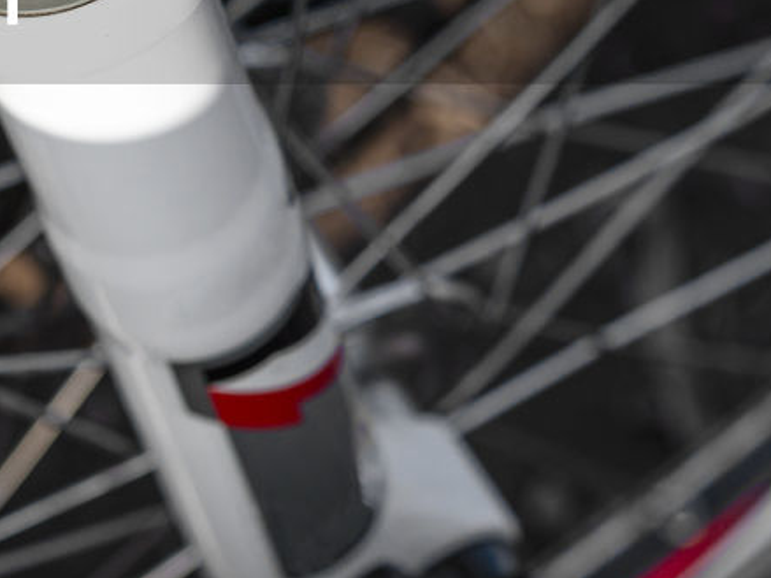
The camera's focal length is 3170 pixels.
How much distance lies between the spot at pixel (204,245) and the red sticker on fork located at (273,399), point to point?
=> Roughly 6.5 cm.
Let me know the depth of the red sticker on fork.
=> It's about 59.8 cm away.
Please report the distance between the lens and the spot at pixel (204,245).
=> The camera is 54.5 cm from the spot at pixel (204,245).
